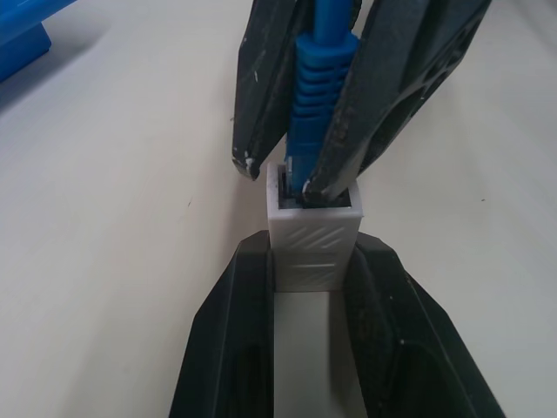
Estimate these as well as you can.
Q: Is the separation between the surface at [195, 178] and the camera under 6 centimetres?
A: No
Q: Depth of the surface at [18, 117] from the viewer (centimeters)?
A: 15.8
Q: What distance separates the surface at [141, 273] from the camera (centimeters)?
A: 10.5
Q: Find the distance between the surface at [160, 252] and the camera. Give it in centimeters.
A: 10.9
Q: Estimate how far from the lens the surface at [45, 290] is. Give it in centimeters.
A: 10.2
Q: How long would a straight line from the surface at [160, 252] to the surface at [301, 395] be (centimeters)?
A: 5.9
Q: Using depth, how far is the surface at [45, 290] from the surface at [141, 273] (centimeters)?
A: 2.9
